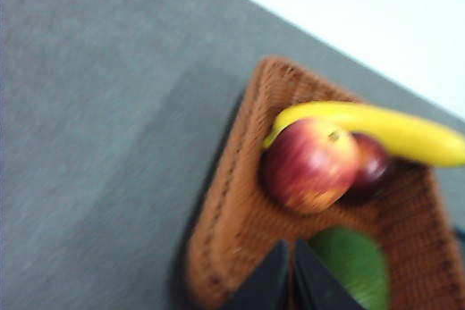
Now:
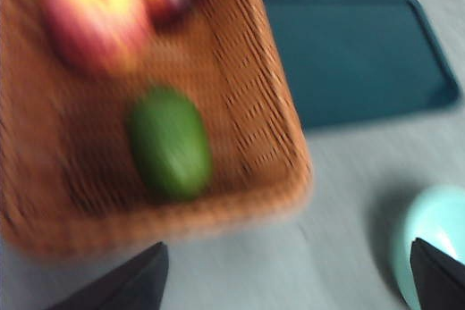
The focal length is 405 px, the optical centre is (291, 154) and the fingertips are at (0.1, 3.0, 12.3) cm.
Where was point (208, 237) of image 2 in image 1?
out of view
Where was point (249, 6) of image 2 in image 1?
[432, 209]
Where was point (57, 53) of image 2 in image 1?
[266, 184]
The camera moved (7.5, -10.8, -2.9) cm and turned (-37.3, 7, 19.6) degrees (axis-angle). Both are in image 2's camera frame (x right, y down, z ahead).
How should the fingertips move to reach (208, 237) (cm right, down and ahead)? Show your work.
Same point in image 1: out of view, so can't triangulate
Depth by eye ≈ 31.6 cm
Right of the camera = (x - centre x) · depth / focal length = (208 - 291) · 31.6 / 405 = -6.5 cm
Down from the camera = (y - centre y) · depth / focal length = (237 - 154) · 31.6 / 405 = 6.5 cm
From the fingertips = (right, down, depth) - fingertips = (-6.5, 6.5, 31.6) - (0.1, 3.0, 12.3) = (-6.6, 3.5, 19.3) cm
Between the fingers? no
